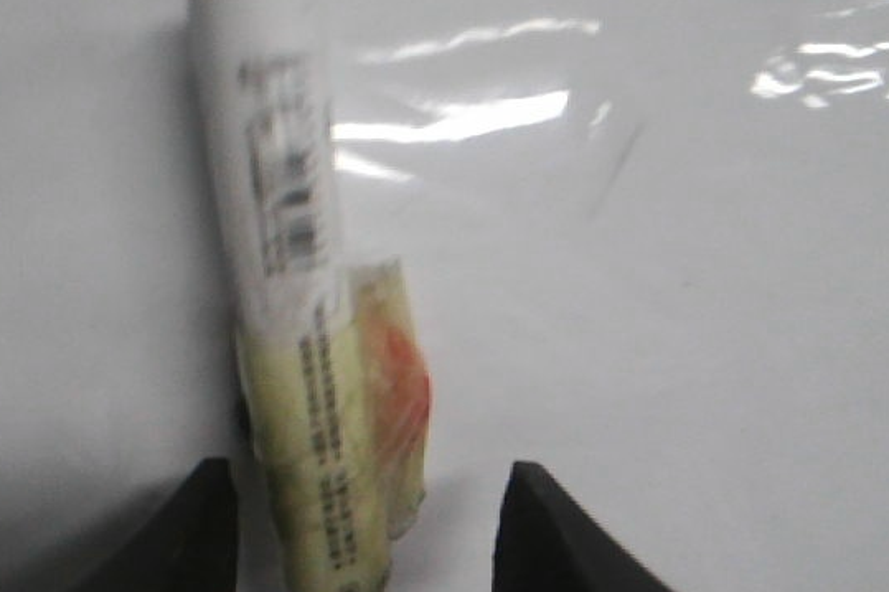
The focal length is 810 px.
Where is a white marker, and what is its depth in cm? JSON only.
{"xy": [259, 68], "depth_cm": 9.0}
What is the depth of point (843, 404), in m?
0.149
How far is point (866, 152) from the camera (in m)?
0.135
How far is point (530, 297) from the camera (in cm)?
13.5
